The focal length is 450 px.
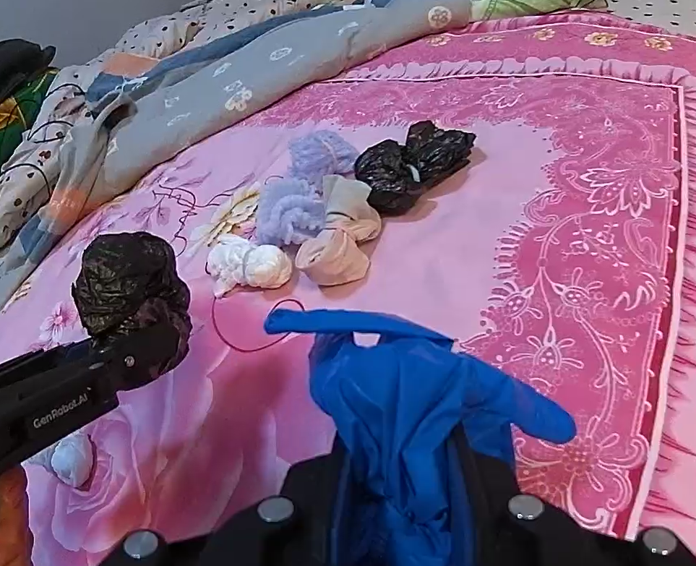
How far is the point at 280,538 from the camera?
0.232 feet

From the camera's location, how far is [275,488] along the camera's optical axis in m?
0.235

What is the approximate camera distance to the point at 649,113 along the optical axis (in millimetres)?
340

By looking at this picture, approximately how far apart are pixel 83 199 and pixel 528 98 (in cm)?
64.6

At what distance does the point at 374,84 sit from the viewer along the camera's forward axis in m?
0.583

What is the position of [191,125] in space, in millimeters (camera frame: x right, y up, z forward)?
(-252, 252, 649)

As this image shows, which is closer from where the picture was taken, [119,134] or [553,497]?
[553,497]

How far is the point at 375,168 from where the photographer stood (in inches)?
14.16

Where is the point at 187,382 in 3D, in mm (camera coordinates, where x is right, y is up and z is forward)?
(-125, -75, 323)

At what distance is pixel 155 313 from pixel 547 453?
0.216 metres

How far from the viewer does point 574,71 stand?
0.441 meters

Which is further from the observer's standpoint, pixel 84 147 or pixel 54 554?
pixel 84 147

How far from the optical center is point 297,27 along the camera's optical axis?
80.0 cm

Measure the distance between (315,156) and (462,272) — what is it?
0.623 feet

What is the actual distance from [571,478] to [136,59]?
1359 millimetres

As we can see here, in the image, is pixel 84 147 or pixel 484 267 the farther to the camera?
pixel 84 147

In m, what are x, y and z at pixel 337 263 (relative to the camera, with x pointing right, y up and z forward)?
(-0.008, 0.014, 0.329)

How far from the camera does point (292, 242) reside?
362mm

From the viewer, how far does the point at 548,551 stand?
5.8 cm

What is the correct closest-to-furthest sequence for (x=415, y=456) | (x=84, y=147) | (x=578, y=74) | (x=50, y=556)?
(x=415, y=456) → (x=50, y=556) → (x=578, y=74) → (x=84, y=147)

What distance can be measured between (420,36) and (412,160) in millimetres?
434

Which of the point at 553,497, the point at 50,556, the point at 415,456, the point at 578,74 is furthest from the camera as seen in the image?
the point at 578,74

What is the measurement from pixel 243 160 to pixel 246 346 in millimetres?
308
